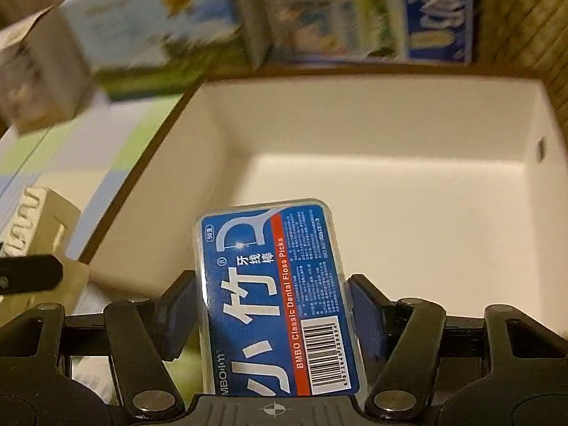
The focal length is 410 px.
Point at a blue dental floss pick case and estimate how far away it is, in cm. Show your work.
Location: (274, 298)
Endpoints: (201, 312), (347, 295)
Size in pixels = sqrt((347 - 201)**2 + (312 - 295)**2) = 147 px
Physical size ~ 4.6 cm
Distance from the camera = focal length * physical size / size in pixels = 410 * 4.6 / 147 = 12.8 cm
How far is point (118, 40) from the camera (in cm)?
56.3
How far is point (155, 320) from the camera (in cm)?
10.2
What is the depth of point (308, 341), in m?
0.116
